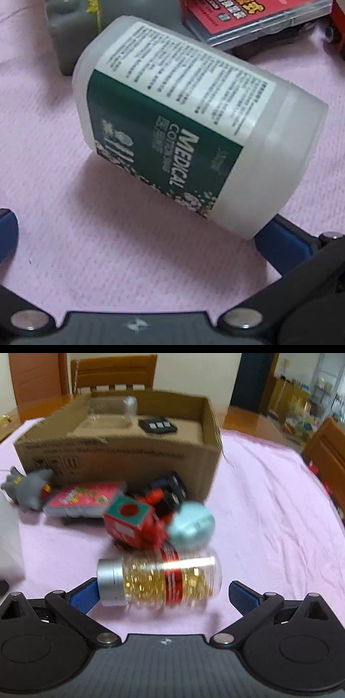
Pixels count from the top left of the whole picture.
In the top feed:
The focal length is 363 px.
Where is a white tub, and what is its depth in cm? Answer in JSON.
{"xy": [189, 117], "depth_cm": 10.5}
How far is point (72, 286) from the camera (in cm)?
13.6
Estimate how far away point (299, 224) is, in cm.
15.0
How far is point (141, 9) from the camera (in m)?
0.173
